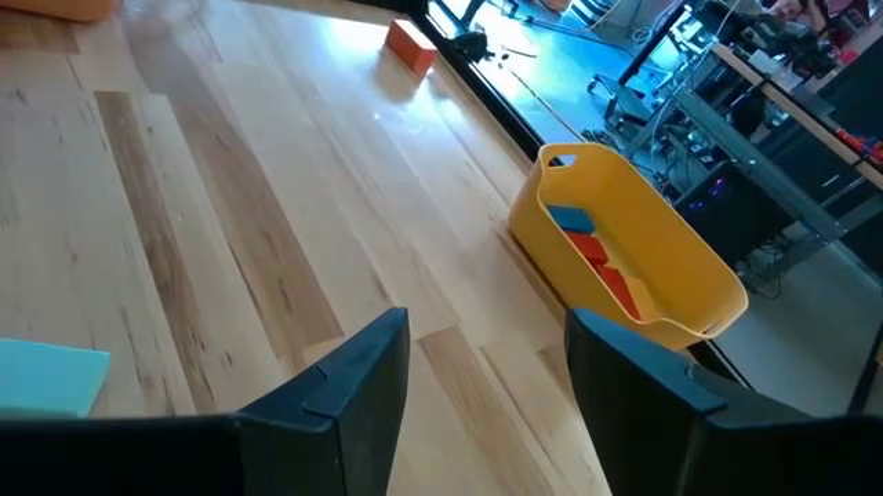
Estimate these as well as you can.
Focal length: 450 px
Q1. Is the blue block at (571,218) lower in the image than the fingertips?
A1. no

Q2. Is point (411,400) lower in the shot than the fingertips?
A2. yes

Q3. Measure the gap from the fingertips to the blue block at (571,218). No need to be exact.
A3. 0.38m

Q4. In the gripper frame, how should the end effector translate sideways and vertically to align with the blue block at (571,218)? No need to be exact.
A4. 0.11m right, 0.08m down

